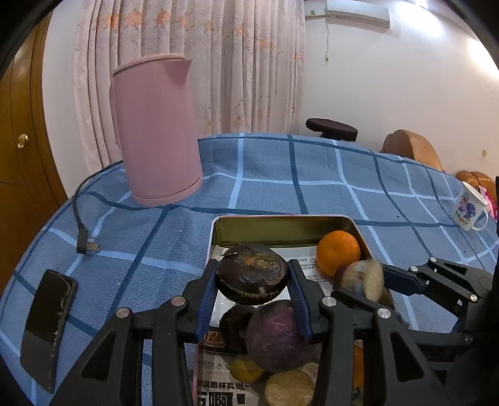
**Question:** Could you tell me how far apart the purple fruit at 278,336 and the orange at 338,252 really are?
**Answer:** Roughly 11.0 cm in a straight line.

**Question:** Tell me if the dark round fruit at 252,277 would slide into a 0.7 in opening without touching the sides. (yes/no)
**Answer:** no

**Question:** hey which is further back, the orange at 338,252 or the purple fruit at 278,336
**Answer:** The orange is the more distant one.

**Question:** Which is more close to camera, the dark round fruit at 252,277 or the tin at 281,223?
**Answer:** Closer: the dark round fruit

